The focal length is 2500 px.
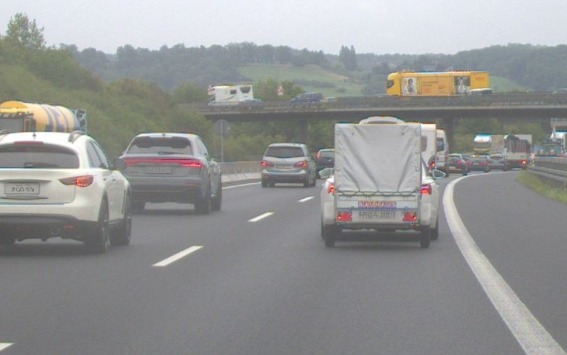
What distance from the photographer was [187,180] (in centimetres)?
5170

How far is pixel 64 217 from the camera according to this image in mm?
32515

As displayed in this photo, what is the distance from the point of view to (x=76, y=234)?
109 ft

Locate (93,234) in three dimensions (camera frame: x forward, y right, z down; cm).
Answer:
(3322, -252, 74)

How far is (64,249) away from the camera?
32.7 meters

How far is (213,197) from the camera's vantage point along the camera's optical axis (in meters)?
52.6

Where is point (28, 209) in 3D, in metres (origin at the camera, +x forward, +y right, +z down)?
(32.42, -3.29, 0.41)

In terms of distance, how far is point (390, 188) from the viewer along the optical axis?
35.2 metres

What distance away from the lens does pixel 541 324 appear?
20.5 meters

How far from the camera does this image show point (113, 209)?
32.8 meters

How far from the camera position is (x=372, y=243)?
116 ft
